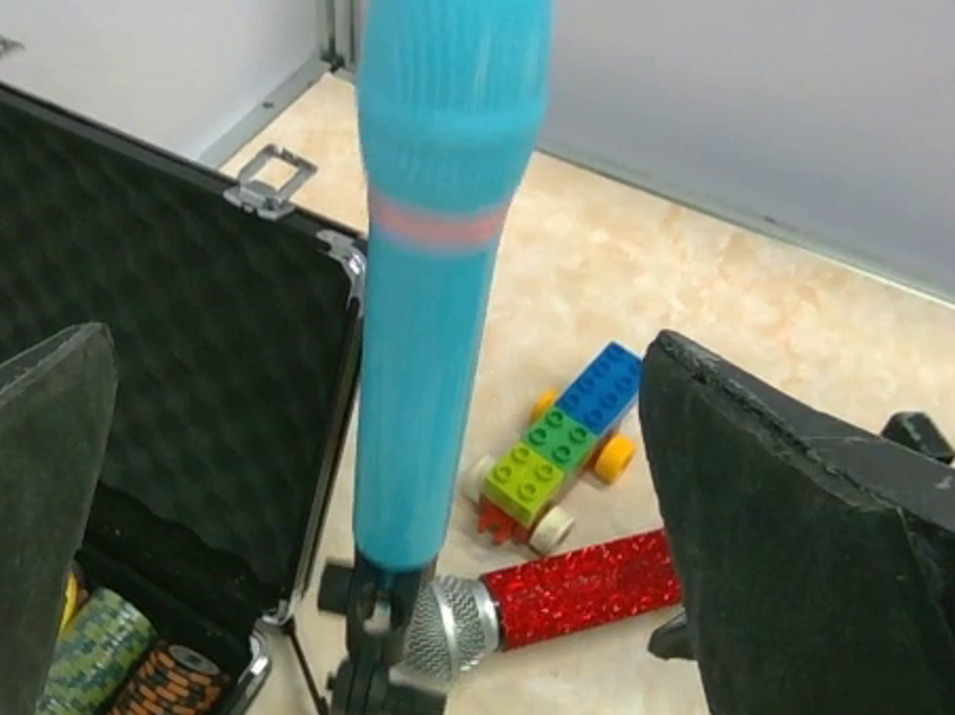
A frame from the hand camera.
Sideways move to line up with the poker chip case located at 57,226, please. I need it in millimeters. Answer: Left by 158 mm.
The glittery red microphone located at 540,600, left or right of the fingertips, and how much in millimeters? Answer: Right by 87 mm.
What's the camera depth reading for the glittery red microphone located at 540,600 in millimeters? Answer: 456 mm.
What about the light blue microphone located at 454,58, within 50 mm of the jaw tips? Return a boolean. Answer: False
How far past the fingertips, in the pointing direction, is the poker chip case located at 57,226 in millimeters? Answer: 221 mm.
